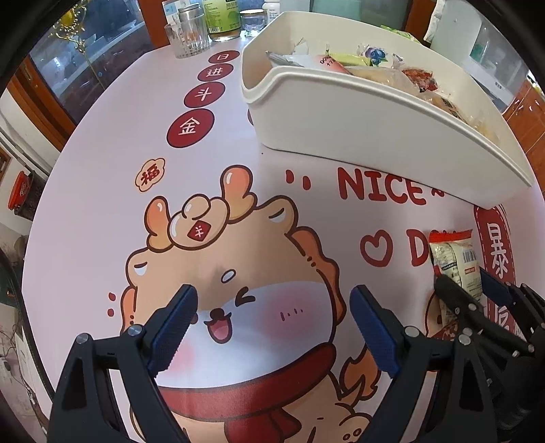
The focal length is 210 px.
Query: In three-dimensional space, how far apart are pixel (111, 278) and the cartoon tablecloth located at (102, 170) in centimeters? Format: JSON
Result: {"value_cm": 14.0}
Query: In three-dimensional space, how far apart are pixel (321, 73) and pixel (99, 310) in centimeters? Format: JSON
Result: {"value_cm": 24.7}
Query: In three-dimensional space, how far apart are pixel (199, 179) and pixel (212, 404) in centimeters? Format: JSON
Result: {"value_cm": 18.2}
